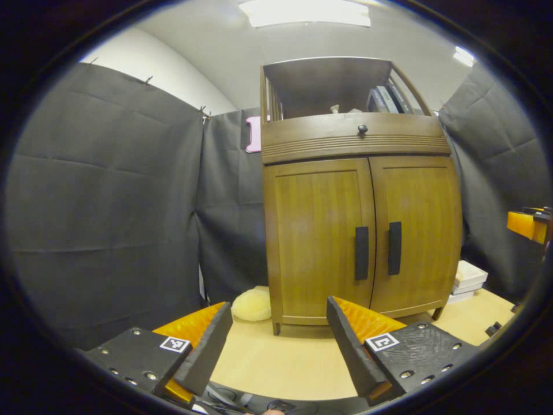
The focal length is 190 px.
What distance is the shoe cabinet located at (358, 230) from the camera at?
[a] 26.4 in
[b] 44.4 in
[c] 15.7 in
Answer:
[c] 15.7 in
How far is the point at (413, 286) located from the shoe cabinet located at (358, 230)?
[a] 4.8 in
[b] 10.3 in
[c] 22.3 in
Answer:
[b] 10.3 in
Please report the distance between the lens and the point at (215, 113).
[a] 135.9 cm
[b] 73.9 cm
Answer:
[a] 135.9 cm
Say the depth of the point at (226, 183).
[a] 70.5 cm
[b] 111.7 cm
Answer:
[b] 111.7 cm
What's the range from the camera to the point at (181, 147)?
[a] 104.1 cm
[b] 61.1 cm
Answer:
[a] 104.1 cm
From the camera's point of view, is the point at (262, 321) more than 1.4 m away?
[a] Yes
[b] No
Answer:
[b] No
